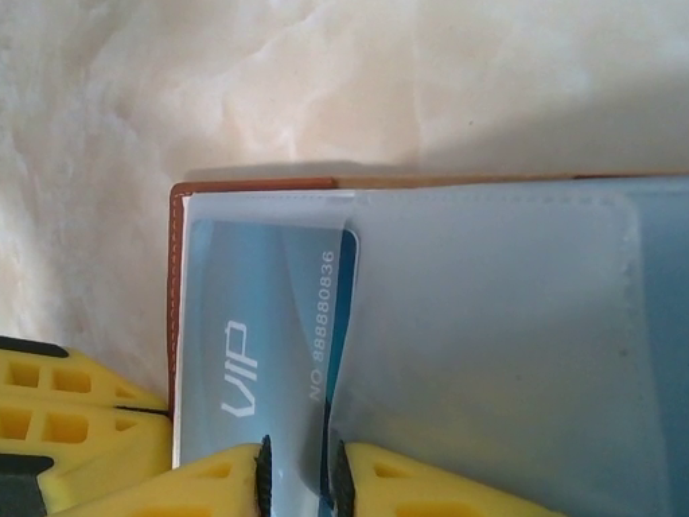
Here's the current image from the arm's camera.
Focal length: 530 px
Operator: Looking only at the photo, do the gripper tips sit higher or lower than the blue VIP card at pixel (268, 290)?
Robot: lower
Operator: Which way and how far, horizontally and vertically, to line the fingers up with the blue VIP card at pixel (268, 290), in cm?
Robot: 0.7 centimetres left; 2.1 centimetres up
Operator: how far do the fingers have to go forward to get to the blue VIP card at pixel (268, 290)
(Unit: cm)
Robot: 2.8 centimetres
